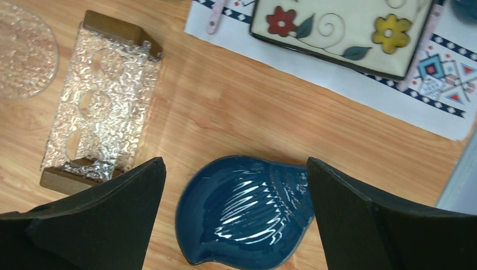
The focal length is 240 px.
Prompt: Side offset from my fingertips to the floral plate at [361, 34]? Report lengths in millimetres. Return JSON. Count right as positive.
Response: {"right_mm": 167}

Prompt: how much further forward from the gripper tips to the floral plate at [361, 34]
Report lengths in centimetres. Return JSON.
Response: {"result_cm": 21.4}

